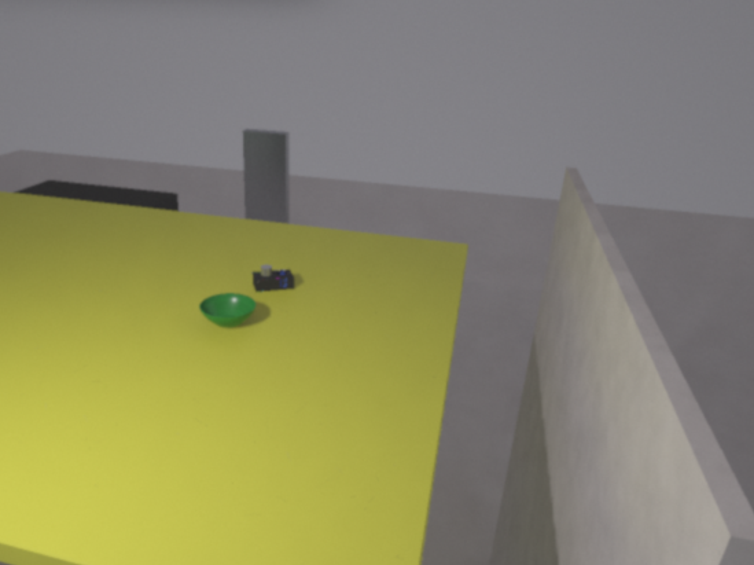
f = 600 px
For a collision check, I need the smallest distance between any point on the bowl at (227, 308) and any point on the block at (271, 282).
3.1 inches
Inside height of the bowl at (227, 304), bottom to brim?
1.1 inches
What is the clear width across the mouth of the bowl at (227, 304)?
3.4 inches
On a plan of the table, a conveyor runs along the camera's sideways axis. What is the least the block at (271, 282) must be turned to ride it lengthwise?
20°
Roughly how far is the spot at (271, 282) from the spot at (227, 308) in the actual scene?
4.6 inches
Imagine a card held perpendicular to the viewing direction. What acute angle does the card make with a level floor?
67°
